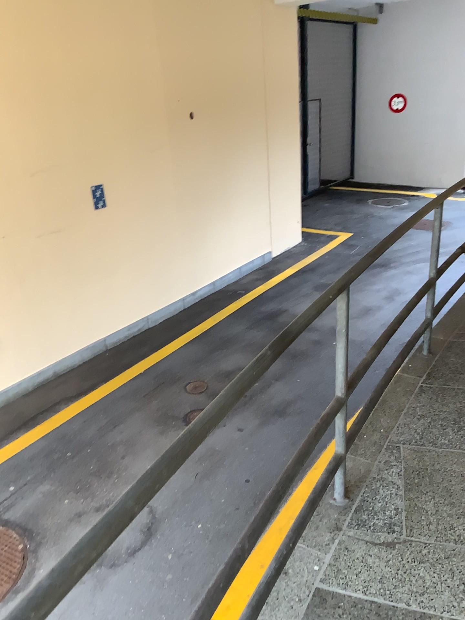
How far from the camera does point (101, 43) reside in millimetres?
4695

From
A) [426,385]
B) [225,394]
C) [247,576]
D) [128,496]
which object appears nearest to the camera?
[128,496]

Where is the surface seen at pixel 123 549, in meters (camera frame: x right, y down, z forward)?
(-0.62, 1.42, 2.98)

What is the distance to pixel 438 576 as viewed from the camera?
170 cm

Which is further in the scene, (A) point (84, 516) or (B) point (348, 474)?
(A) point (84, 516)

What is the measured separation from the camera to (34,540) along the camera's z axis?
10.3ft

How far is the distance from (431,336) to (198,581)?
1990 millimetres

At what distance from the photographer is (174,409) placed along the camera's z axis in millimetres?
4359

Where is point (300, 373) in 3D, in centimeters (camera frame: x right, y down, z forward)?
(62, 63, 463)

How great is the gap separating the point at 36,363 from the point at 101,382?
635 millimetres

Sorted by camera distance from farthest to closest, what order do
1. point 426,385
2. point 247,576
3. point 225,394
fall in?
point 426,385 → point 247,576 → point 225,394

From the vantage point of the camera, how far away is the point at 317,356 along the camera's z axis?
493 cm

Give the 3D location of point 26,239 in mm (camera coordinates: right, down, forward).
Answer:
(-1783, -552, 4488)

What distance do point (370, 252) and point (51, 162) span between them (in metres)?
3.50

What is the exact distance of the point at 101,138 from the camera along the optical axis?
16.1 feet

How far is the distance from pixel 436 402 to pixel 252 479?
143 centimetres

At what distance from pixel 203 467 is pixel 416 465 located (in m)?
1.81

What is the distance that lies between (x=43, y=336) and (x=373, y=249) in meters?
3.72

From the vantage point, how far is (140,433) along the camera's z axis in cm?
409

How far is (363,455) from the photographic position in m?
2.29

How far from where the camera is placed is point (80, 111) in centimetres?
468

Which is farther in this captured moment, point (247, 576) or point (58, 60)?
point (58, 60)

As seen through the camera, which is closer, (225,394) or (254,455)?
(225,394)
